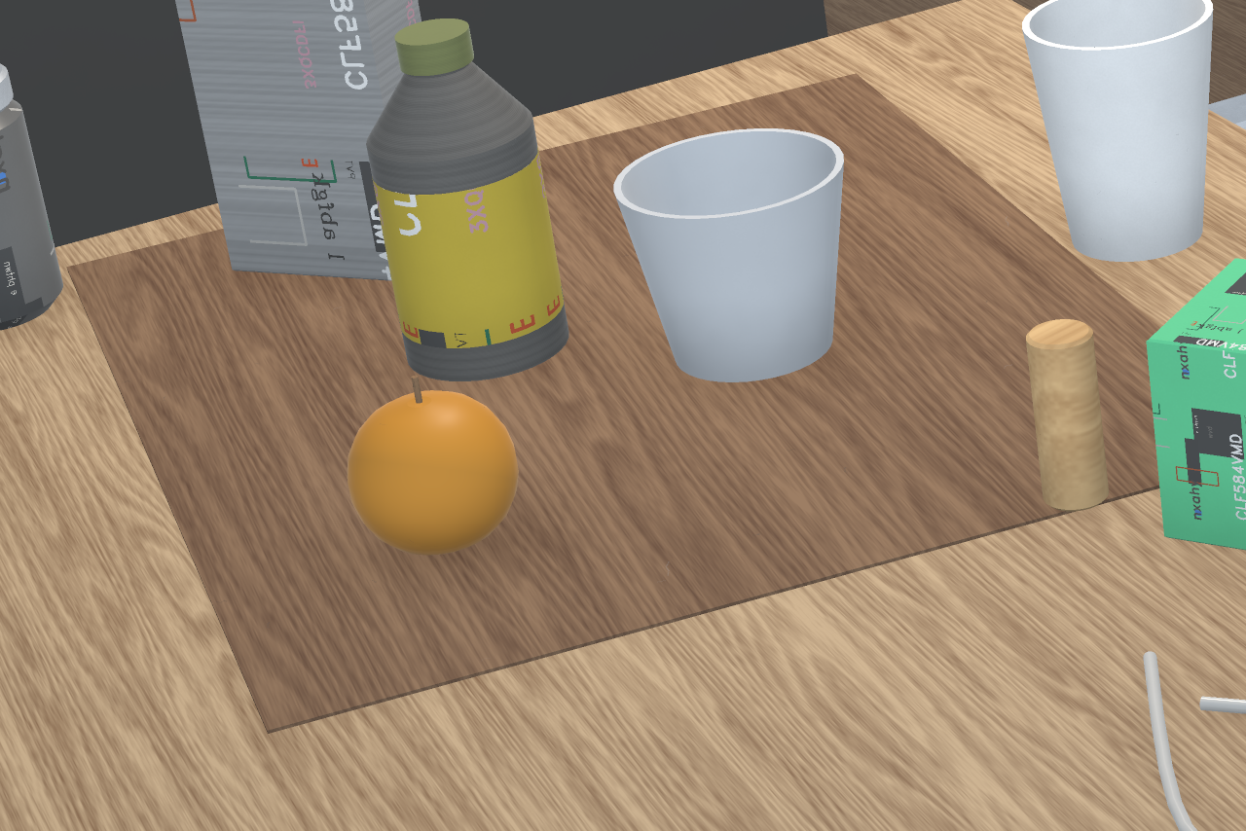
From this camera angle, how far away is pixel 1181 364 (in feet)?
3.919

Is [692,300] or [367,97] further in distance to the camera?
[367,97]

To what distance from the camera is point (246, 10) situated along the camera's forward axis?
1.514m

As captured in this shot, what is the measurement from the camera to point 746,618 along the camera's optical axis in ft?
4.021

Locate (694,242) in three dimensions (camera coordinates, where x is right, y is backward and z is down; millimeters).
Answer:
(28, -1362, -66)

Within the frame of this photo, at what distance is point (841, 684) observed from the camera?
1.175 meters

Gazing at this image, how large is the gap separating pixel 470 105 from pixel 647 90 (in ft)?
1.077

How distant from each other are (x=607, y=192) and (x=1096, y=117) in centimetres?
27.0

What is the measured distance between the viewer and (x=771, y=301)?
1.377m

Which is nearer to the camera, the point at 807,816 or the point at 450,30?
the point at 807,816

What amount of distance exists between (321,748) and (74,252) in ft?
1.673

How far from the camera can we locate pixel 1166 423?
47.59 inches

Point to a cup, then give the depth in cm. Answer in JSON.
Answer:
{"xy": [1125, 119], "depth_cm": 141.6}

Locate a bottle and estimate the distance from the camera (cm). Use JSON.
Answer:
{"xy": [464, 214], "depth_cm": 140.5}

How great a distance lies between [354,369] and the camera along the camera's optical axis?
146.5 centimetres

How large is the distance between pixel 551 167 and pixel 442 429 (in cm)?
38.9

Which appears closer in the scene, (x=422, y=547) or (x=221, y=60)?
(x=422, y=547)

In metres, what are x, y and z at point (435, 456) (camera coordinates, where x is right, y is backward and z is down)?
(-0.067, -1.267, 0.015)

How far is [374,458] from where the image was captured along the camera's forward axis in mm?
1274
